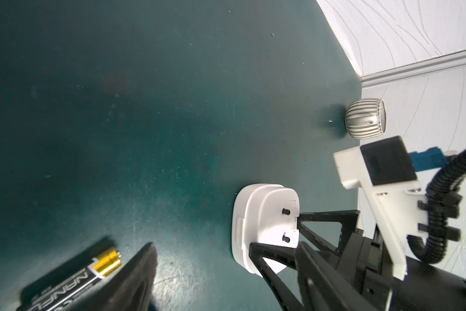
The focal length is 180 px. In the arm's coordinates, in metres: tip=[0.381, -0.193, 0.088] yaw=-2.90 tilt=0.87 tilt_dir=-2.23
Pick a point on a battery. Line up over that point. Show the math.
Battery: at (47, 303)
Where the gripper would land: (166, 219)
Gap right in the picture ~ -0.071 m
Gap up in the picture ~ -0.026 m
Picture right, in the arm's axes = (cos(yaw), sin(yaw)) = (cos(-2.90), sin(-2.90)) = (-0.971, -0.239)
Picture up, in the arm's axes = (-sin(yaw), cos(yaw)) = (0.239, -0.971)
Move = gap right * picture right + gap up * picture up = -0.071 * (-0.971, -0.239) + (-0.026) * (0.239, -0.971) = (0.063, 0.042) m
New position = tip + move = (0.381, -0.193) + (0.063, 0.042) = (0.444, -0.151) m
Distance to move = sqrt(0.063**2 + 0.042**2) = 0.076 m
Lined up before the move (within 0.02 m)? 0.076 >= 0.02, so no
